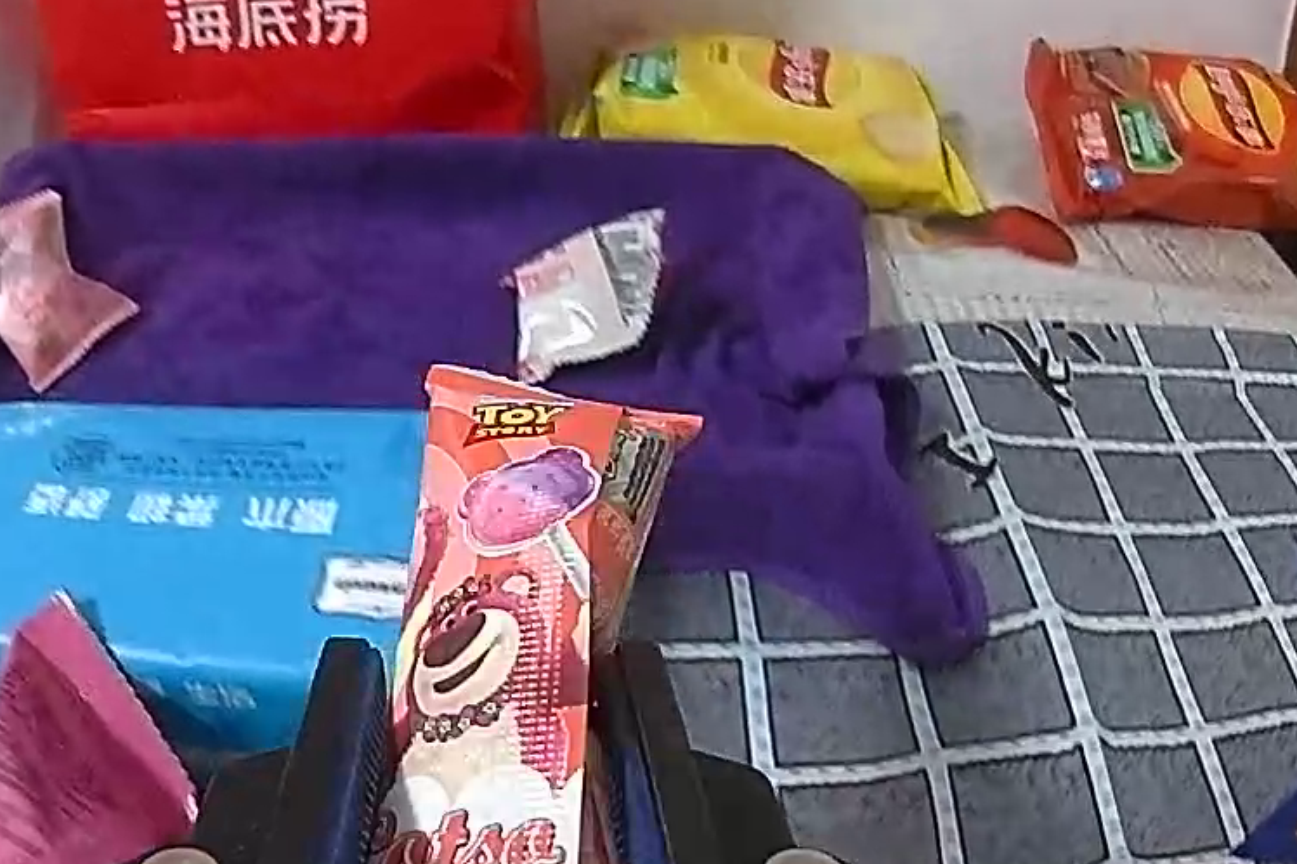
### Which side of the tall pink Lotso snack packet at pixel (489, 819) is the inner side, facing the orange snack packet at pixel (1192, 143), in the image, left or right?
right

### With 12 o'clock as straight ahead, which is closer to the direction of the purple towel at pixel (403, 281) for a viewer in front of the camera looking back at it: 9 o'clock or 3 o'clock?
3 o'clock

